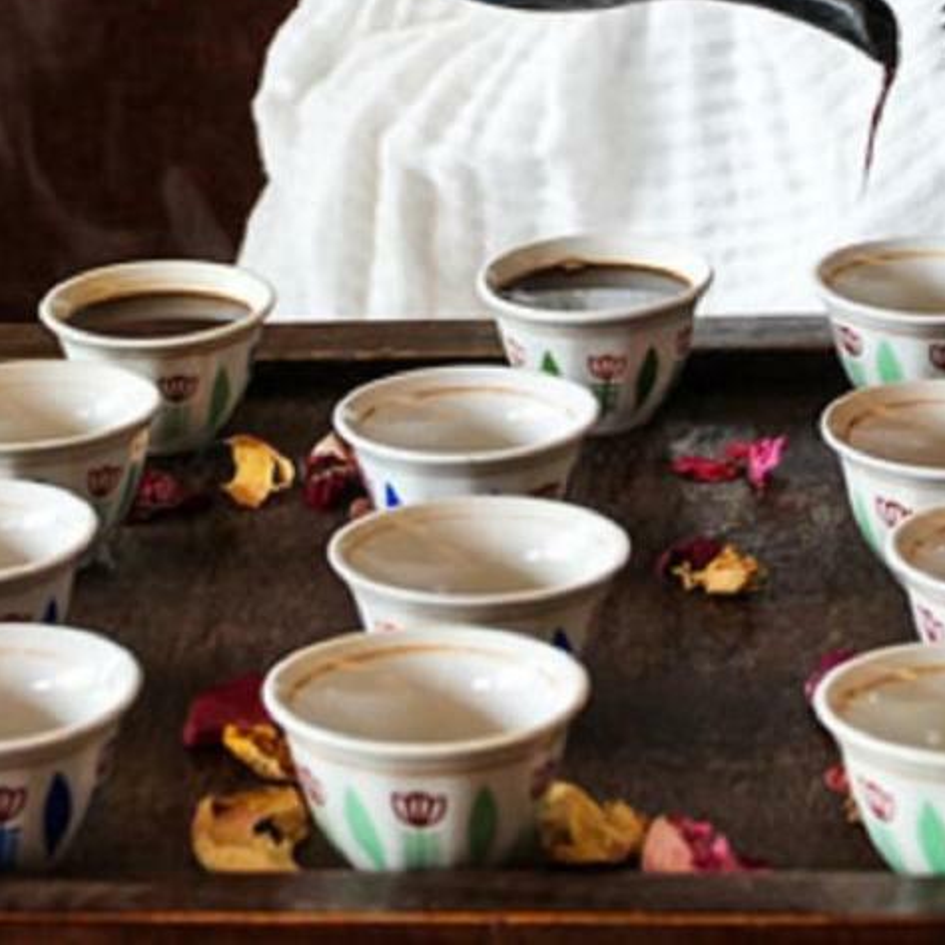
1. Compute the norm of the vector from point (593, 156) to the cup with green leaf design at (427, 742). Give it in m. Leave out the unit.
0.56
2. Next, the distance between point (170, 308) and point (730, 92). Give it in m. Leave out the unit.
0.32
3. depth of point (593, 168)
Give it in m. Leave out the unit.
1.68
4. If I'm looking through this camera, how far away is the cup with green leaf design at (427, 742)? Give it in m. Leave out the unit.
1.13
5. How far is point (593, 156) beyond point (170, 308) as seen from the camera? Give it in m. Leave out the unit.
0.27
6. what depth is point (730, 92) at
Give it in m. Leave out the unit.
1.67
